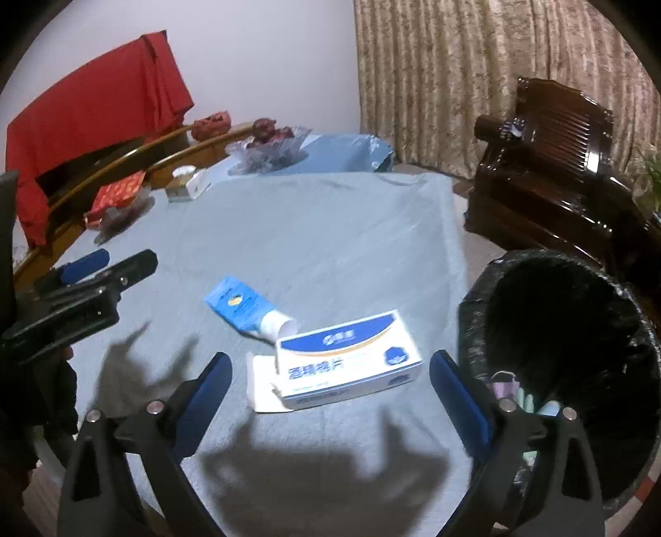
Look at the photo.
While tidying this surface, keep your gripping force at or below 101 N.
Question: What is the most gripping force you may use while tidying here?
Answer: I may use at most 101 N of gripping force.

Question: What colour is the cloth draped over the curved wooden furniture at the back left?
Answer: Red

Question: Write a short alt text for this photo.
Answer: A robot gripper reaches over a cloth-covered surface holding a small box and a squeeze tube, with a lined bin alongside.

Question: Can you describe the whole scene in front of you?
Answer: My dark gripper is open above a pale cloth-covered surface with two packaged items lying on it. To the right is a bin with a black liner, and behind it a dark wooden armchair stands near patterned curtains. Towards the back left there is curved wooden furniture, along with some bagged items and small boxes.

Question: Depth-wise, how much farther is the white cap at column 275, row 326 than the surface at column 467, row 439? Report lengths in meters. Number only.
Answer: 0.155

